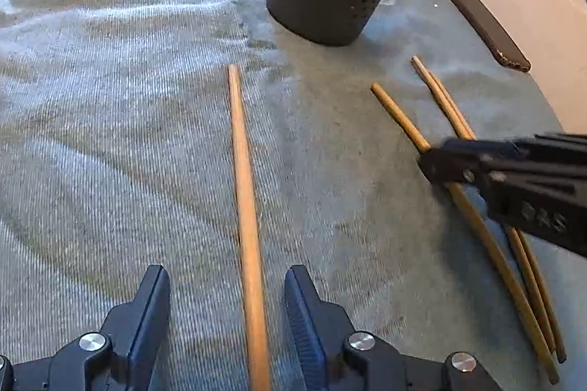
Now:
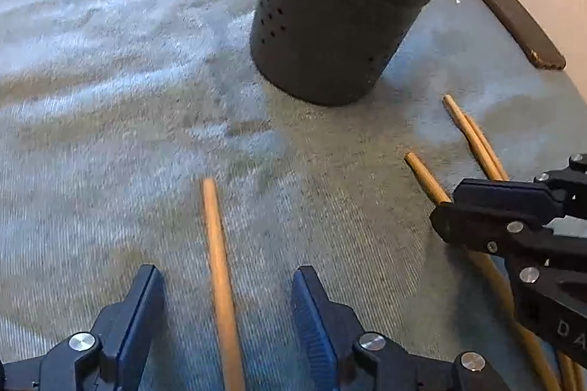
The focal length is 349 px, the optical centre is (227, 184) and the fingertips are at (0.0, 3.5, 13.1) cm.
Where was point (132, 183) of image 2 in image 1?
[176, 62]
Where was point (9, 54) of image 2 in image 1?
out of view
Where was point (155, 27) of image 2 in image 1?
out of view
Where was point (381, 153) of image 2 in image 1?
[360, 80]
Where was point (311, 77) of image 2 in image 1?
[310, 19]
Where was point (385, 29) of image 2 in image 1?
out of view
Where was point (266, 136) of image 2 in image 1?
[275, 52]
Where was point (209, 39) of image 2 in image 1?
out of view
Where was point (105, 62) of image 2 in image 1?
out of view
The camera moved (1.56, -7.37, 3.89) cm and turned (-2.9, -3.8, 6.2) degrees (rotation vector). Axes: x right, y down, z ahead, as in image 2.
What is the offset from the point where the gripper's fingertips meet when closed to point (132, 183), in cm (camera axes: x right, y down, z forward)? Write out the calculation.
Match in image 1: (176, 62)
Lens distortion: small
With the camera's turn undone = (176, 62) rotated by (2.9, 3.8, -6.2) degrees = (185, 48)
Parallax in y = 48 - 183 = -135 px
Pixels from centre = 48 - 184 = -136 px
Depth = (focal length * move down - pixels from centre * move ahead) / parallax = (349 * (-7.37) - (-136) * 3.89) / (-135) = (-2572.13 - (-529.04)) / (-135) = -2043.09 / (-135) = 15.1 cm
Right of the camera = (x - centre x) * depth / focal length = (132 - 227) * 15.1 / 349 = -4.1 cm
Down from the camera = (y - centre y) * depth / focal length = (183 - 184) * 15.1 / 349 = 0.0 cm
Offset = (right, down, depth) - fingertips = (-4.1, 0.0, 15.1) - (0.0, 3.5, 13.1) = (-4.1, -3.5, 2.0) cm
Would the fingertips close on that exact spot? no
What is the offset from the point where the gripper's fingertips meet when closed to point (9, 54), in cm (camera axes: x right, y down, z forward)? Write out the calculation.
Match in image 1: out of view, so can't triangulate
Depth: about 17.3 cm
Right of the camera: about -13.4 cm
Down from the camera: about -8.0 cm
Offset = (right, down, depth) - fingertips = (-13.4, -8.0, 17.3) - (0.0, 3.5, 13.1) = (-13.4, -11.5, 4.2) cm
Would the fingertips close on that exact spot? no
